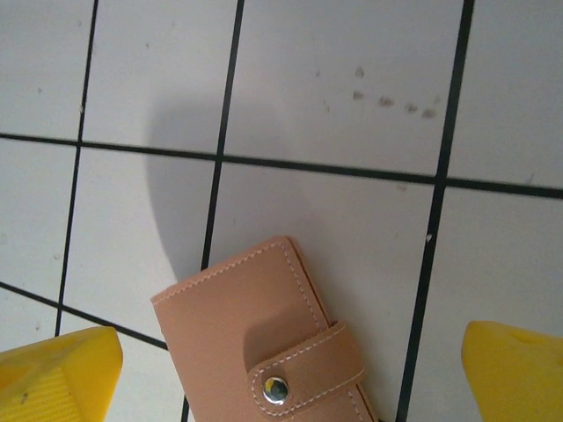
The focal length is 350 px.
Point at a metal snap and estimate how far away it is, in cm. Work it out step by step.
Pixel: (276, 390)
Opposite edges: (275, 377), (275, 404)
Apparent size = 404 - 377 = 27 px
Physical size ≈ 1.0 cm
Depth = focal length · physical size / apparent size = 350 · 1.0 / 27 = 13.0 cm
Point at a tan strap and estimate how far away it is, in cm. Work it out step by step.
Pixel: (319, 368)
Opposite edges: (255, 402), (358, 347)
Apparent size = √((358 - 255)² + (402 - 347)²) = 117 px
Physical size ≈ 4.4 cm
Depth = focal length · physical size / apparent size = 350 · 4.4 / 117 = 13.2 cm
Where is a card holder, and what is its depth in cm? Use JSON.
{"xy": [259, 352], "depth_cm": 14.2}
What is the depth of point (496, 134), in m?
0.12
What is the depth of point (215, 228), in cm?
17.0
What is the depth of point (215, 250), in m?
0.17
